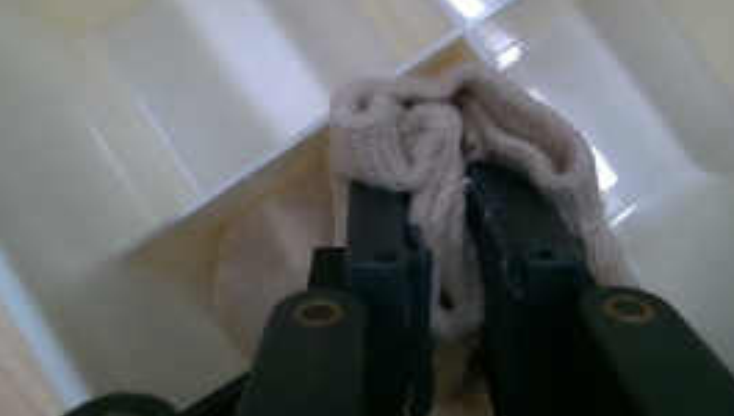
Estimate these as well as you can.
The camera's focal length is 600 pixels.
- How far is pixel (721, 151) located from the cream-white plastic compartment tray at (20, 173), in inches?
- It comes to 5.7 inches.
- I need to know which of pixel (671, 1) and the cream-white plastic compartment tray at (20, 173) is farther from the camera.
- I'd go with pixel (671, 1).
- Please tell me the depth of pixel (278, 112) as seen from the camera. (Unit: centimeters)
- Roughly 14.0 centimeters from the viewpoint.
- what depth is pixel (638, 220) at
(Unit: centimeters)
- Roughly 14.0 centimeters from the viewpoint.
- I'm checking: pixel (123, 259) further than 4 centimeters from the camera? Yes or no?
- Yes
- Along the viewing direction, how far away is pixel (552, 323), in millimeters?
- About 71 millimeters.
